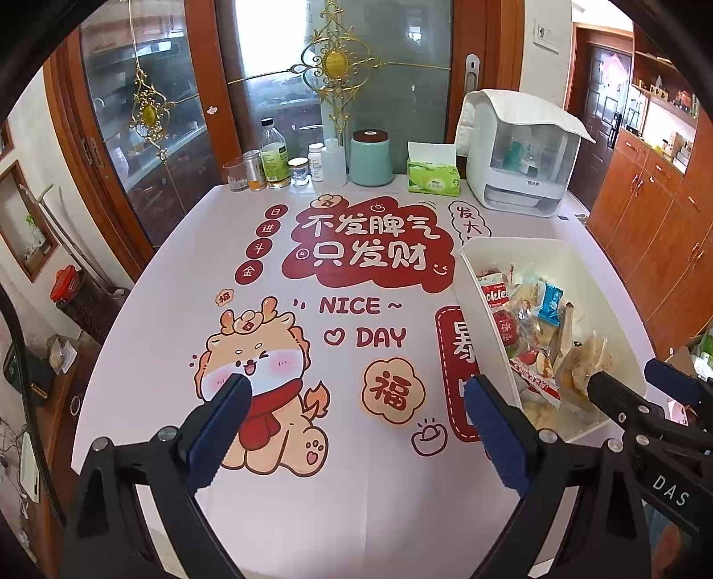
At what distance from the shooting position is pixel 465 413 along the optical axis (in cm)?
29.7

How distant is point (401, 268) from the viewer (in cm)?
45.5

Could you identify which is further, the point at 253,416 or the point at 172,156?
the point at 172,156

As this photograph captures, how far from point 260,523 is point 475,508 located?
241 mm

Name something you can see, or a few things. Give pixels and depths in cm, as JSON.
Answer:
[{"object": "green tissue box", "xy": [434, 175], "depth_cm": 57.5}, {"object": "white appliance", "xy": [520, 164], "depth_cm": 47.2}, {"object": "teal canister", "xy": [370, 159], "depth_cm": 58.4}, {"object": "white bin", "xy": [472, 285], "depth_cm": 33.2}]

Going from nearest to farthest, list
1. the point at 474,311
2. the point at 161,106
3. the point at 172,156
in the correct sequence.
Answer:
1. the point at 474,311
2. the point at 161,106
3. the point at 172,156

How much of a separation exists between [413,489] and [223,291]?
1.367 ft

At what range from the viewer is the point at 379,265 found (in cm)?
46.1

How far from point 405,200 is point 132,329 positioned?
0.646m

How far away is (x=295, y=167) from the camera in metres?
0.639

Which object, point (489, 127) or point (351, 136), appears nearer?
point (489, 127)

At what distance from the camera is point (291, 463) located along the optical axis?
0.269 m

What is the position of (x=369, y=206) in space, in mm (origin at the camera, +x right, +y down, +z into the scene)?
(33, -209, 582)

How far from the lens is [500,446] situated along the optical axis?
0.237ft

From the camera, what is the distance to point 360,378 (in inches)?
13.21

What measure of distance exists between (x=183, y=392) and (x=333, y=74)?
0.737 metres

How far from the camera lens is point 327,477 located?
0.258 meters

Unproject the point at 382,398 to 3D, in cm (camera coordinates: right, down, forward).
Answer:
(3.4, 11.8, 31.8)
